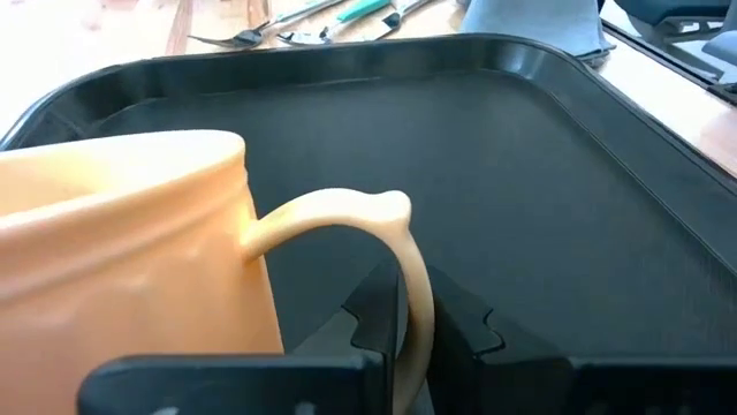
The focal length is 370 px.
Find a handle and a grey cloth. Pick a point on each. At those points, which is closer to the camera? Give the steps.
Handle: pixel (290, 224), depth ≈ 8.1 cm
Grey cloth: pixel (559, 22), depth ≈ 31.6 cm
Comparison: 8.1 < 31.6
Closer to the camera: handle
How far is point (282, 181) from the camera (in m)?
0.218
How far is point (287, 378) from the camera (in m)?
0.035
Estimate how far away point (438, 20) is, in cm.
37.8
